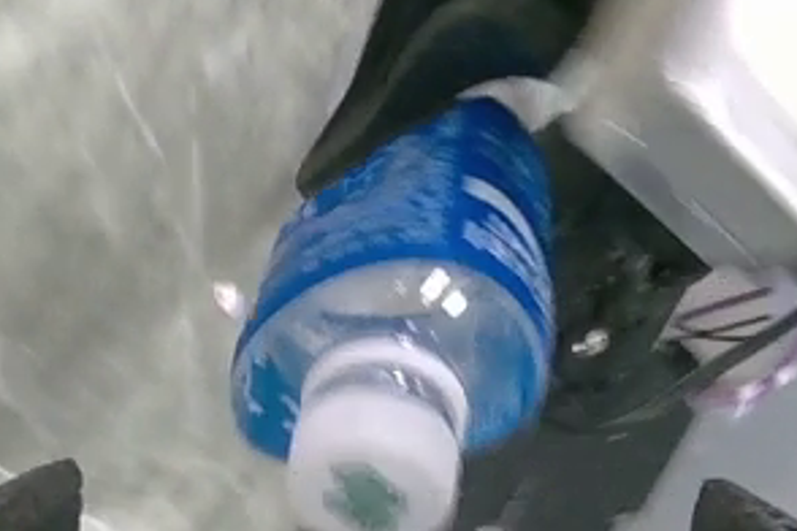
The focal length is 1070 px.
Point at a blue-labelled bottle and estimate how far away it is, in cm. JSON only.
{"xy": [391, 356], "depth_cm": 19.0}
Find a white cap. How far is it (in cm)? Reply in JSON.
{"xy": [372, 459], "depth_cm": 17.9}
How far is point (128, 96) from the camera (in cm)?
34.0
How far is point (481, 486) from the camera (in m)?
0.411
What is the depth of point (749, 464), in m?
0.511
